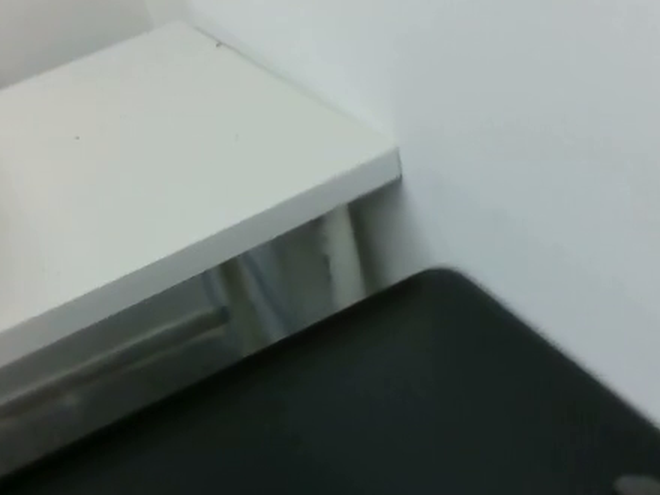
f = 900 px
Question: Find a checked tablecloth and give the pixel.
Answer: I'd need a view that shows the checked tablecloth, and this one doesn't.

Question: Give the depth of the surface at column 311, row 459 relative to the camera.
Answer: Roughly 0.659 meters.

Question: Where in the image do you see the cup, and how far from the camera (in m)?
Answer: I can't see the cup here.

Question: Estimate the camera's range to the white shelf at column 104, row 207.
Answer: Looks like 0.894 meters.

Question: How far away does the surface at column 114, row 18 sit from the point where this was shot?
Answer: Depth: 1.306 meters.

